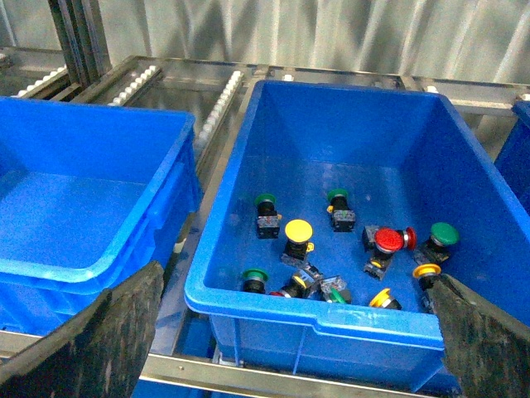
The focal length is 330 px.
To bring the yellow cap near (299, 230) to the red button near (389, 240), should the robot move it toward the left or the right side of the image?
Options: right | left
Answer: right
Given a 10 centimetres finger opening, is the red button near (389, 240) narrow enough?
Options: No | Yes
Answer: Yes
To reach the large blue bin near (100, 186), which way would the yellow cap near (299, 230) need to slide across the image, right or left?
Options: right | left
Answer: left
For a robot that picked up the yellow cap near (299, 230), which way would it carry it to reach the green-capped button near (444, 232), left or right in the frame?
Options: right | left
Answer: right
